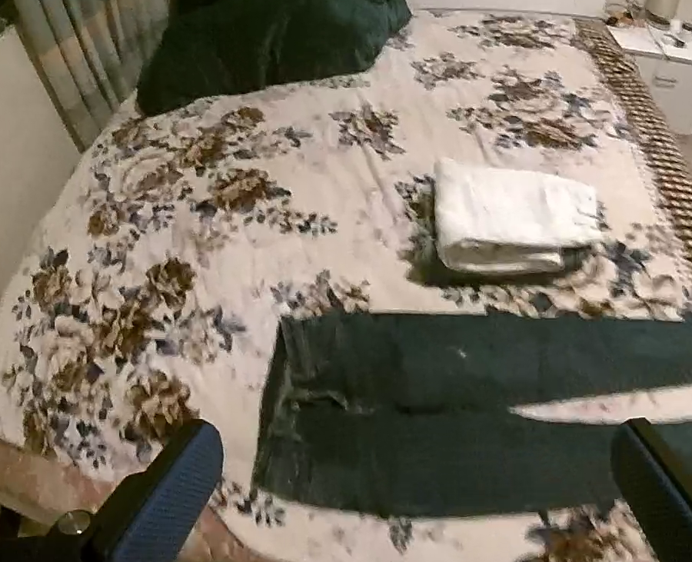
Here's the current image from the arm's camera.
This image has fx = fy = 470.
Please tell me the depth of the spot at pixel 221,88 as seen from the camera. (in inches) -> 54.7in.
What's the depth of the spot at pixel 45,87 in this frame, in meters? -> It's 1.345m away.
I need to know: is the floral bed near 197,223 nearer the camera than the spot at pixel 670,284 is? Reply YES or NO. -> NO
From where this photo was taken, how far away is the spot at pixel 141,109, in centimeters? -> 144.2cm, roughly.
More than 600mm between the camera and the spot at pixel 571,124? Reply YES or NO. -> YES
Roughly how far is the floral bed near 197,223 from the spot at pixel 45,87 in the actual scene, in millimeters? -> Around 995mm, point to point.
